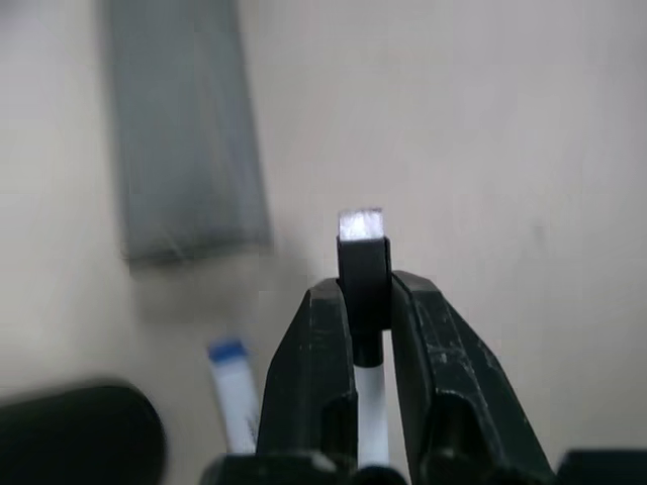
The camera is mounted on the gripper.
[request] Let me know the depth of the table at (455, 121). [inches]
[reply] It's roughly 6.0 inches from the lens.
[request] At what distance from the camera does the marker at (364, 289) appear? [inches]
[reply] The camera is 3.8 inches from the marker at (364, 289).
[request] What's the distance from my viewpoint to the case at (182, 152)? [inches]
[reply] Roughly 6.5 inches.
